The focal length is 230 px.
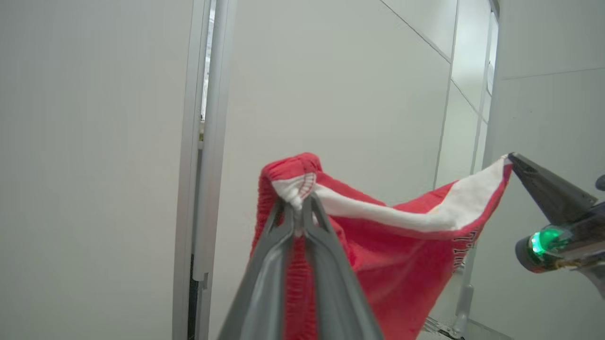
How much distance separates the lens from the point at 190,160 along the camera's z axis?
0.429 meters

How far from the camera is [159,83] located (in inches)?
14.98

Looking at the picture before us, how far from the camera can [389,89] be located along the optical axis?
65.2cm

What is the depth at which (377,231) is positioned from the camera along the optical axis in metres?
0.138

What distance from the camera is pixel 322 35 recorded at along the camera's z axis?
1.670 feet

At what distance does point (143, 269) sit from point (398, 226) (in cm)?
44.5

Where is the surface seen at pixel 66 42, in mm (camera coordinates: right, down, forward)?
(-322, -187, 292)

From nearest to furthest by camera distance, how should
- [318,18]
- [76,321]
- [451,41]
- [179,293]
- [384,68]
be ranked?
[76,321]
[179,293]
[318,18]
[384,68]
[451,41]

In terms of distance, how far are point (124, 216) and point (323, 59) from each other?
49.7 cm

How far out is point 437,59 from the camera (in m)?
0.770

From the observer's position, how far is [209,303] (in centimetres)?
48.2

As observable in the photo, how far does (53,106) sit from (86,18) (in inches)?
5.20

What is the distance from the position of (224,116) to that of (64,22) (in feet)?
0.819

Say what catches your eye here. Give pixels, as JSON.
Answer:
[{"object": "garment", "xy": [401, 236]}]

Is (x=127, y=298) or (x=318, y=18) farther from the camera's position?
(x=318, y=18)

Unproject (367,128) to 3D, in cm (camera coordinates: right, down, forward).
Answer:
(17.5, -14.1, 63.1)

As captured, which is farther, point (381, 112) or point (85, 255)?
point (381, 112)

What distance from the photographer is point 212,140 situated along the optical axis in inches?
17.55
